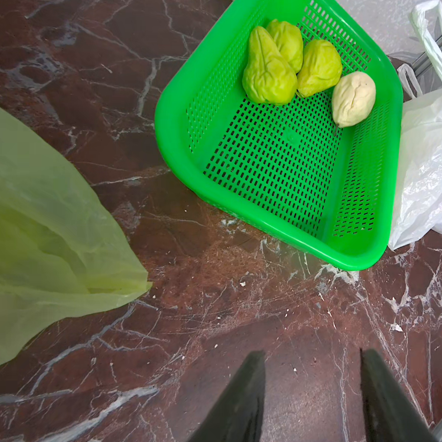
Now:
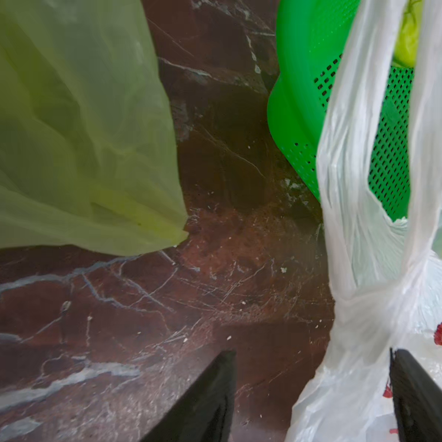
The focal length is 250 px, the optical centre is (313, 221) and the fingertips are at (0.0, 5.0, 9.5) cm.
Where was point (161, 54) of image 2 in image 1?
[104, 179]
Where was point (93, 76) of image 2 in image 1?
[63, 221]
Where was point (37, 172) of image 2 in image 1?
[51, 280]
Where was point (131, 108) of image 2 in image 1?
[89, 226]
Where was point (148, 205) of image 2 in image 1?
[121, 275]
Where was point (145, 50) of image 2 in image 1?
[85, 195]
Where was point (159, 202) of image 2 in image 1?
[127, 271]
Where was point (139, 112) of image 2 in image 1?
[94, 226]
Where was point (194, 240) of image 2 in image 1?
[167, 288]
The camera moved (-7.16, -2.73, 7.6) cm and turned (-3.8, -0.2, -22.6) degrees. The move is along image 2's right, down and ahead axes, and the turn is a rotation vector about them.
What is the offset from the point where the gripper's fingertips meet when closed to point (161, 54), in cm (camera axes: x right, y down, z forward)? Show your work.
Match in image 1: (104, 179)
Lens distortion: small, but non-square pixels can throw off triangulation
Depth ~ 16.8 cm
Right of the camera ~ -10.2 cm
Down from the camera ~ -10.5 cm
From the fingertips = (right, down, depth) - fingertips = (-10.2, -10.5, 16.8) - (0.0, 5.0, 9.5) = (-10.2, -15.5, 7.3) cm
Between the fingers? no
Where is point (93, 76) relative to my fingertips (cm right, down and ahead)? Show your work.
Match in image 1: (63, 221)
Lens distortion: small, but non-square pixels can throw off triangulation
Depth ~ 8.2 cm
Right of the camera ~ -7.2 cm
Down from the camera ~ -4.5 cm
From the fingertips = (right, down, depth) - fingertips = (-7.2, -4.5, 8.2) - (0.0, 5.0, 9.5) = (-7.2, -9.5, -1.3) cm
Between the fingers? no
